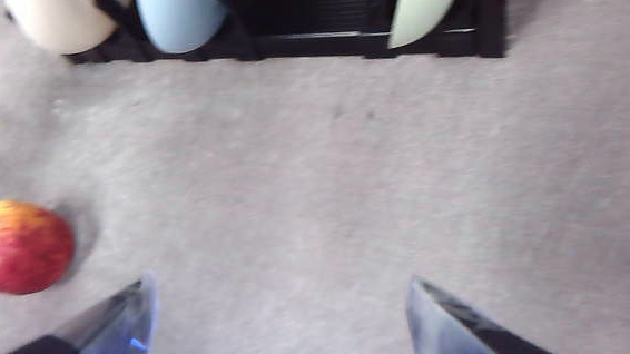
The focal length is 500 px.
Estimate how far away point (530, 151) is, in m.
0.291
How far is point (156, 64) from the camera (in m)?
0.454
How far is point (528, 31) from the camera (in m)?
0.315
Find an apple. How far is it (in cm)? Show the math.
Position in the image: (18, 248)
Edges: (9, 293), (27, 202)
Size in the image = sqrt((27 - 9)**2 + (293 - 202)**2) = 93 px
Actual size ~ 7.0 cm
Depth = focal length * actual size / size in the image = 500 * 7.0 / 93 = 37.6 cm
